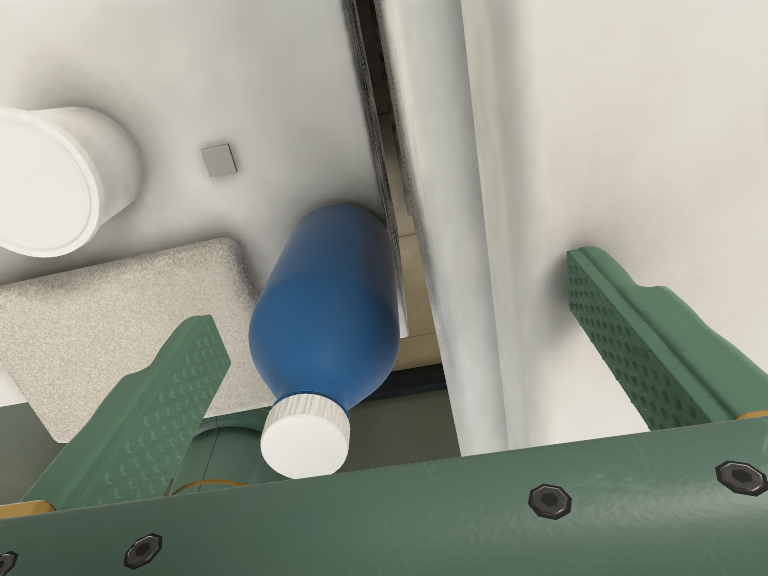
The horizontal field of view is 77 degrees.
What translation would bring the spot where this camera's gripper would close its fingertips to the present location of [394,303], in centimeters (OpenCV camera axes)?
(0.6, 0.3, 17.2)

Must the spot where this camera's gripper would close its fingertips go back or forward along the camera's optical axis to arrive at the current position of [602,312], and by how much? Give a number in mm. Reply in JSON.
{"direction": "back", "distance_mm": 36}

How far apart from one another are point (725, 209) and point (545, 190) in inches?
2.08

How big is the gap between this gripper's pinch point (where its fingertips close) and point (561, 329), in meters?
0.057

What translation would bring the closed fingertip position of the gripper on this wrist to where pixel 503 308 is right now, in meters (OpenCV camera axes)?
(0.044, 0.001, 0.031)

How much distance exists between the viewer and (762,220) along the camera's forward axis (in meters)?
0.140

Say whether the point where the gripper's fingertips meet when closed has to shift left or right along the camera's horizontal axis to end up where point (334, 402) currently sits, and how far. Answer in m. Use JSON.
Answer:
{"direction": "left", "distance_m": 0.026}

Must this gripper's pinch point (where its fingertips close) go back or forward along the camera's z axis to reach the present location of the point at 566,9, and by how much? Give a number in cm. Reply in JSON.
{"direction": "back", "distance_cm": 3.7}

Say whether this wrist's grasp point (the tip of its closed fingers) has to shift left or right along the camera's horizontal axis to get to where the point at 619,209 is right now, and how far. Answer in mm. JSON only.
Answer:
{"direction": "right", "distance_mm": 66}

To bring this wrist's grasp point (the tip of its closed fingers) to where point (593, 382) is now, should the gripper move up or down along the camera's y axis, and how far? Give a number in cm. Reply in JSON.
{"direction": "down", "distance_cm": 2.5}

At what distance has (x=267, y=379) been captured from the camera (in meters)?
0.281

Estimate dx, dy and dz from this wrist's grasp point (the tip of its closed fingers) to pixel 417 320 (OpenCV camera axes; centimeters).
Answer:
(10.1, 9.2, 131.4)

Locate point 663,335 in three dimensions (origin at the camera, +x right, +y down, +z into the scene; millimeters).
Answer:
(56, 10, 97)

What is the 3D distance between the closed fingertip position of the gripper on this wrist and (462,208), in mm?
74

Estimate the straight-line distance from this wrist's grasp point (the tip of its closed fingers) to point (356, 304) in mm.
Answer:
134

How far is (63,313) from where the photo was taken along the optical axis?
43.4cm

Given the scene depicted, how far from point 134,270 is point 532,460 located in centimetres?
43.2

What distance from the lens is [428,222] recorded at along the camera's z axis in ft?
0.794

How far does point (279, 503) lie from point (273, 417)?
171mm

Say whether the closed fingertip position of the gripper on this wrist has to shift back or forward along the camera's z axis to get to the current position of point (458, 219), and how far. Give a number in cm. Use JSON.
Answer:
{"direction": "forward", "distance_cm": 5.6}
